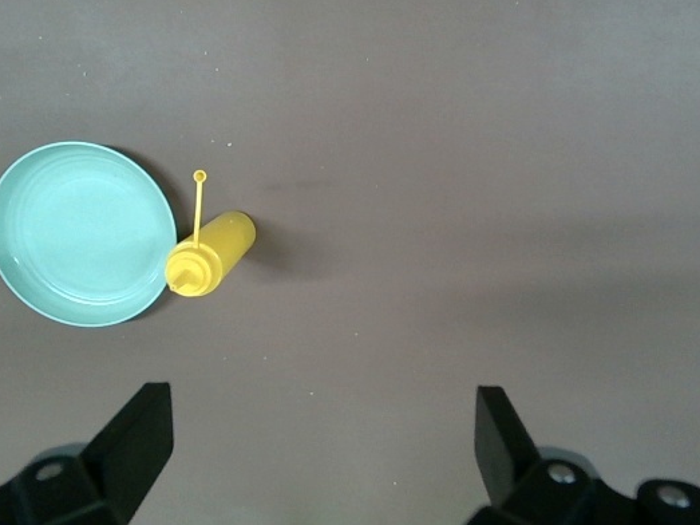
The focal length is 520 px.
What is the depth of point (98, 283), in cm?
56.4
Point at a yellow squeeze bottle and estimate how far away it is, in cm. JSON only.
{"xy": [204, 256], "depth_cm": 41.6}
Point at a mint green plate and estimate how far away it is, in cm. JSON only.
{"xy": [79, 225], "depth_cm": 55.5}
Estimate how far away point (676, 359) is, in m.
0.583
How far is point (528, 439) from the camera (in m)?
0.119
